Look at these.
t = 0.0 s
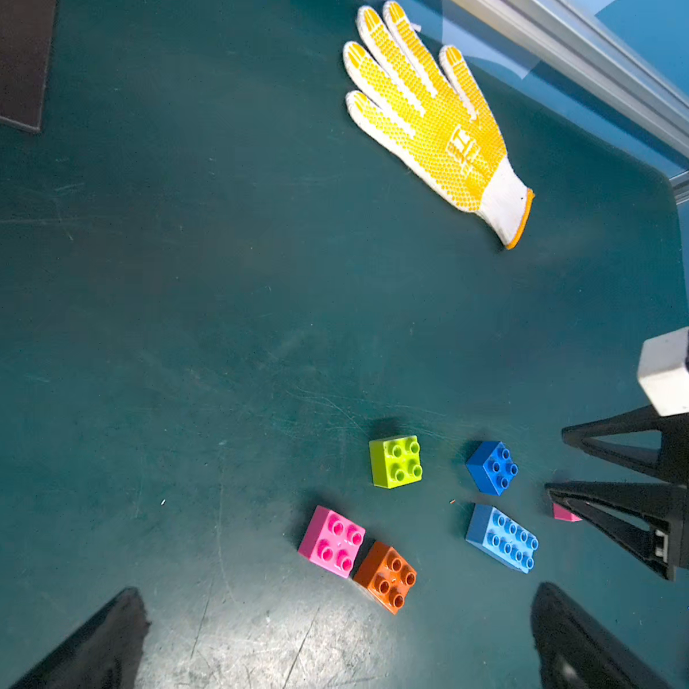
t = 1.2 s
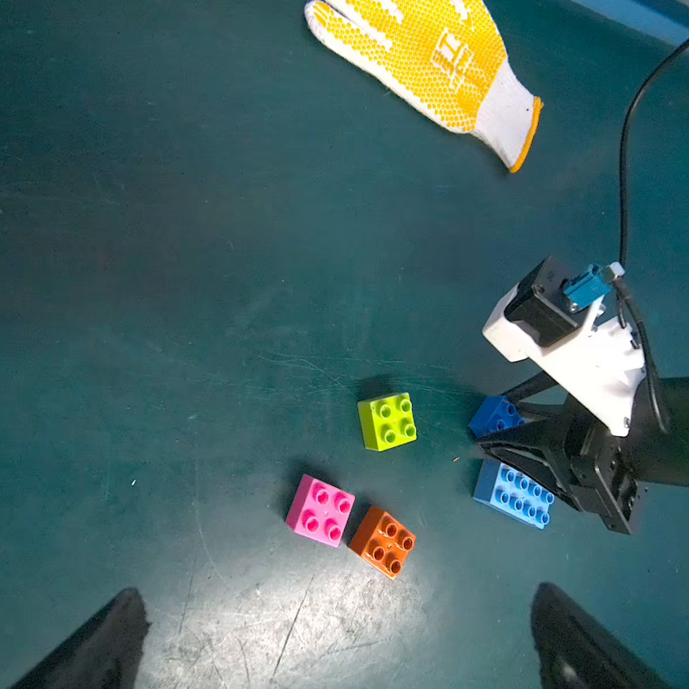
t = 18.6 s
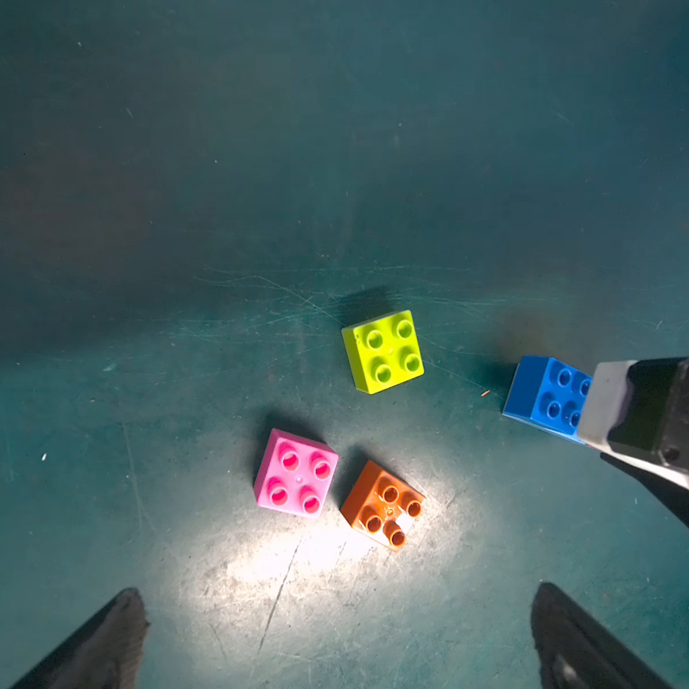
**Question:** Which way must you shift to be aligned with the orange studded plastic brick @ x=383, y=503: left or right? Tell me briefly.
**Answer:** My answer: right.

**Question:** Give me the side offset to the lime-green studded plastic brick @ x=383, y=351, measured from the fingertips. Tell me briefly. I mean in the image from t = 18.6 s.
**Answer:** About 2.1 centimetres right.

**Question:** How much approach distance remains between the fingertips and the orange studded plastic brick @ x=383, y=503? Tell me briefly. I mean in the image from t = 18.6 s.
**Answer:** 8.1 centimetres from the fingertips.

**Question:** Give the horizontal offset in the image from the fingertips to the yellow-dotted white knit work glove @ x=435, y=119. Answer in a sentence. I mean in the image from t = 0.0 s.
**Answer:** It comes to 8.2 centimetres right.

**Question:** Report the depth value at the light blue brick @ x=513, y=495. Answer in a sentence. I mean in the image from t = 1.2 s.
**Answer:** The depth is 29.9 centimetres.

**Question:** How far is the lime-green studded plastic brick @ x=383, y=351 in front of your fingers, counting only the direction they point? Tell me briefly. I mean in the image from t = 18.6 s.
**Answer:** 10.5 centimetres in the pointing direction.

